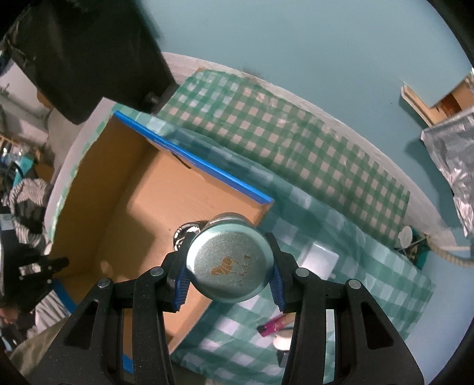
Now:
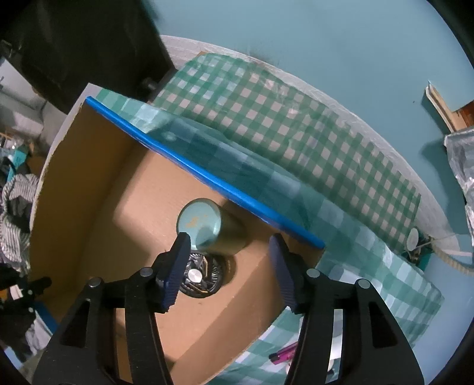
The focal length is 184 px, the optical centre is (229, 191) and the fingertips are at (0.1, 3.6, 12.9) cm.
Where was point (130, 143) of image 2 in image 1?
[145, 148]
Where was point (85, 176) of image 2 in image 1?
[109, 172]
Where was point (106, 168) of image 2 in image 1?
[125, 167]
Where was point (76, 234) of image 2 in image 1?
[97, 222]
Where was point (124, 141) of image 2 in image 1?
[140, 146]
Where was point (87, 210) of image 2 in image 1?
[107, 202]
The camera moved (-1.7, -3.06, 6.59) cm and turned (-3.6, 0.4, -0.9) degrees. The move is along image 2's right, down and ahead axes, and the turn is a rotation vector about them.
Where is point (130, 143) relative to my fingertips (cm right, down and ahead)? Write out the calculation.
Same point in image 1: (145, 148)
Lens distortion: large, but it mostly cancels out here
Without the rotation = (145, 148) rotated by (3.6, -0.4, 0.9) degrees = (143, 134)
Disparity in x = 143 − 130 = 13 px
Pixels from centre = 143 − 229 = -86 px
Depth = (focal length × move right − pixels from centre × move ahead) ÷ disparity = (184 × (-1.7) − (-86) × 6.59) ÷ 13 = (-312.8 − (-566.74)) ÷ 13 = 253.94 ÷ 13 = 19.5 cm
Right of the camera ≈ -12.1 cm
Down from the camera ≈ -5.9 cm
From the fingertips = (right, down, depth) − fingertips = (-12.1, -5.9, 19.5) − (0.1, 3.6, 12.9) = (-12.2, -9.5, 6.6) cm
Between the fingers? no
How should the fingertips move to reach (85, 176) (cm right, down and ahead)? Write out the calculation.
Same point in image 1: (109, 172)
Lens distortion: too large to triangulate
Depth by eye ≈ 15.9 cm
Right of the camera ≈ -16.4 cm
Down from the camera ≈ -1.7 cm
From the fingertips = (right, down, depth) − fingertips = (-16.4, -1.7, 15.9) − (0.1, 3.6, 12.9) = (-16.5, -5.3, 3.0) cm
Between the fingers? no
